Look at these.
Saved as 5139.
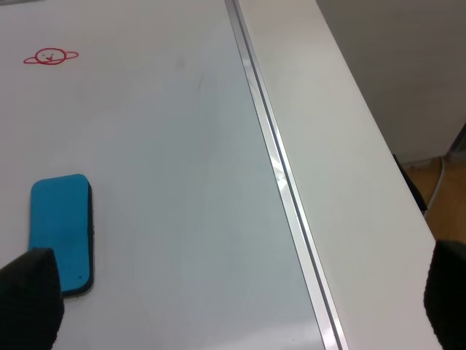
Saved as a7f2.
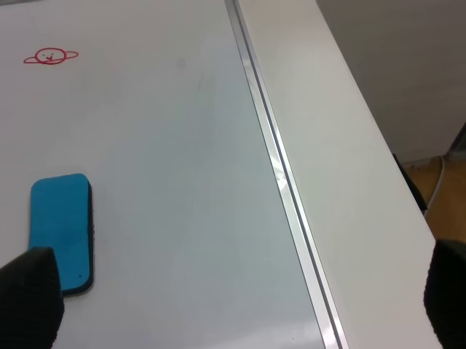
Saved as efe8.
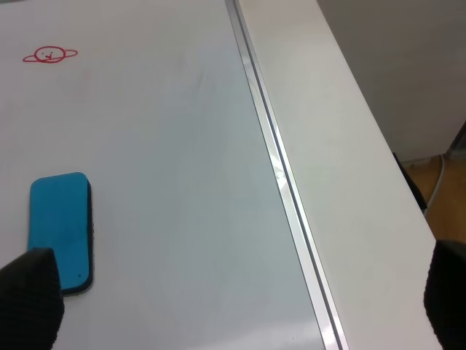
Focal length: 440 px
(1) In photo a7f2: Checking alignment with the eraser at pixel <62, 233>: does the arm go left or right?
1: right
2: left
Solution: 2
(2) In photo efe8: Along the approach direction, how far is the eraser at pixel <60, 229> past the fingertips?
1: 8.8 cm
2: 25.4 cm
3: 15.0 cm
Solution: 2
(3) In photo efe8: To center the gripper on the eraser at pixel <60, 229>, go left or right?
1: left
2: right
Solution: 1
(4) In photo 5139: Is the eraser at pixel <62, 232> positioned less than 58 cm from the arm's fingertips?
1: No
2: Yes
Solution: 2
